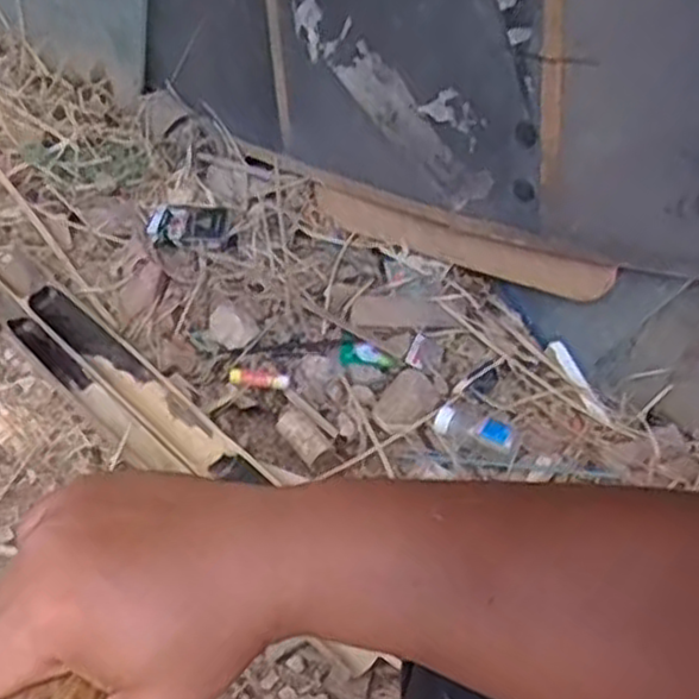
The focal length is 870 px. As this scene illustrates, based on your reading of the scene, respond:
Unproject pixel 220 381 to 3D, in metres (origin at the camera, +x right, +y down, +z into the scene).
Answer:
(-0.162, 0.041, 1.095)

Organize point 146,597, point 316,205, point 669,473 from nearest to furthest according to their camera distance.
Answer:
point 146,597 → point 669,473 → point 316,205

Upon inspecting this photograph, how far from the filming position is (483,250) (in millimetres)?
1062

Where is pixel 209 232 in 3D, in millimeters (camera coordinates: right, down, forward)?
(-189, -156, 1203)

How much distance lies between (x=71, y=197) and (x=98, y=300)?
22.2 centimetres

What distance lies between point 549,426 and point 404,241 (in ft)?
1.03

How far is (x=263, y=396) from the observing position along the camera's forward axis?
1.09 metres

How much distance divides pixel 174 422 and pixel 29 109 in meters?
0.64

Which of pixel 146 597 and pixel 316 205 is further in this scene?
pixel 316 205

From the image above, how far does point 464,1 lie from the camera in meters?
0.90

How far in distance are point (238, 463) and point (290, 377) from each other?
15.3cm

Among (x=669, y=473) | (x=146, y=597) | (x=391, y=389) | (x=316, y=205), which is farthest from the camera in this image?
(x=316, y=205)

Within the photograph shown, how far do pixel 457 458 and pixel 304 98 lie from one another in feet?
1.71

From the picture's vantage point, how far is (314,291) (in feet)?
3.68

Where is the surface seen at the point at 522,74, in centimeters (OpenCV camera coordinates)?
(17.0, -26.8, 89.1)

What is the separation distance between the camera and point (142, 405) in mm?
1031

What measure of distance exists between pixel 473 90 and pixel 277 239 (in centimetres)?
36.4

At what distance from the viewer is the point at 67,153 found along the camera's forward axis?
4.409ft

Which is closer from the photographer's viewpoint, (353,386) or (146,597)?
(146,597)

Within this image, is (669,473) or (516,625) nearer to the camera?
(516,625)

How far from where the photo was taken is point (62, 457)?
103.9 centimetres

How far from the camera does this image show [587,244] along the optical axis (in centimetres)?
96.6

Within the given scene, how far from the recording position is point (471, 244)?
106.7 cm
